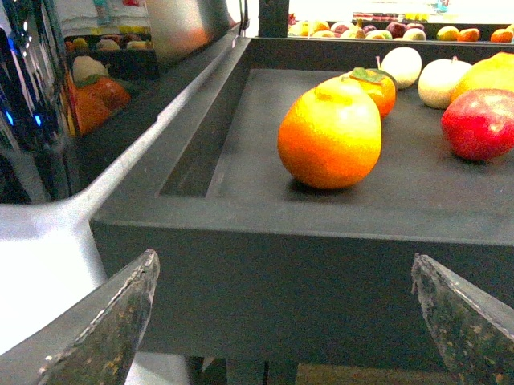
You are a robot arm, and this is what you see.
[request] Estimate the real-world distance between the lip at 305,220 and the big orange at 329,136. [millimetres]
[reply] The distance of the lip at 305,220 from the big orange at 329,136 is about 104mm.
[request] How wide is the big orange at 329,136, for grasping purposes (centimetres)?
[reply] The width of the big orange at 329,136 is 9.1cm.
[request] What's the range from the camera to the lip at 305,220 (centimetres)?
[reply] From the lens, the lip at 305,220 is about 16.2cm away.
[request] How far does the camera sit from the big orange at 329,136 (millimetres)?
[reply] The depth of the big orange at 329,136 is 243mm.
